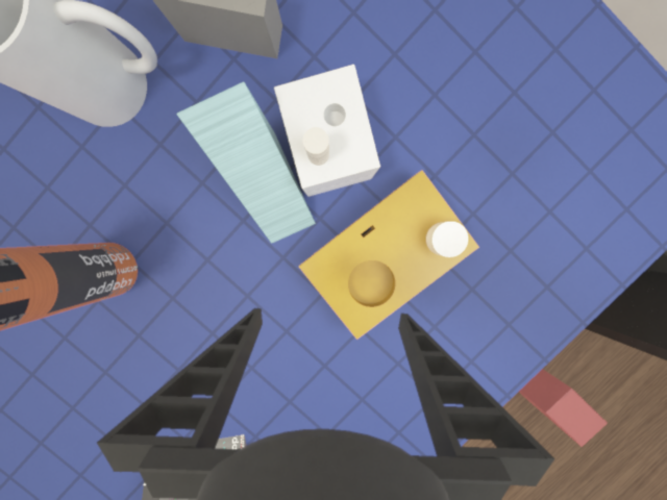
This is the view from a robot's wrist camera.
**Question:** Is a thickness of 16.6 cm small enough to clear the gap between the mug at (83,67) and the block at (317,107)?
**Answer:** nope

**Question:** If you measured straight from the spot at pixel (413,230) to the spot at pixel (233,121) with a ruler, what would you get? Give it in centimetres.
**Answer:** 16.5 cm

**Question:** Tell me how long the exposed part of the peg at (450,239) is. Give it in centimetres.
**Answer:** 1.4 cm

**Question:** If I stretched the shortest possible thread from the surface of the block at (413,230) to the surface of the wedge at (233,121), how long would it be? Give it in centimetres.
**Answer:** 2.3 cm

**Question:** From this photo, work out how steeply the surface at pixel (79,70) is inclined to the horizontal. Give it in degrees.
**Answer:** 90 degrees

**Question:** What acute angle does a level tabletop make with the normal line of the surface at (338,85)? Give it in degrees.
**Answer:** 90 degrees

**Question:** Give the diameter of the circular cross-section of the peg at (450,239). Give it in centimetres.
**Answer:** 3.0 cm

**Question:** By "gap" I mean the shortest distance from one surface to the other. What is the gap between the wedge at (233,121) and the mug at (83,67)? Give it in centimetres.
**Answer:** 7.5 cm

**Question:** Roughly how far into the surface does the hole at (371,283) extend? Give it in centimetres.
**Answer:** 1.1 cm

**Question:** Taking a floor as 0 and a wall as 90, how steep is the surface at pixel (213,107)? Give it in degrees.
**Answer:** 41 degrees

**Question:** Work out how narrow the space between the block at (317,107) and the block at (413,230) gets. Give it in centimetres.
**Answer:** 2.3 cm

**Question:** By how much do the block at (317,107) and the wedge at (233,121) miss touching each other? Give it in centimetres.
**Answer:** 0.5 cm

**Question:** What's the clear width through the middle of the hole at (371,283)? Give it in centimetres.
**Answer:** 4.3 cm

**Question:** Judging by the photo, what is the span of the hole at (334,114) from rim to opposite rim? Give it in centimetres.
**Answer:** 1.7 cm

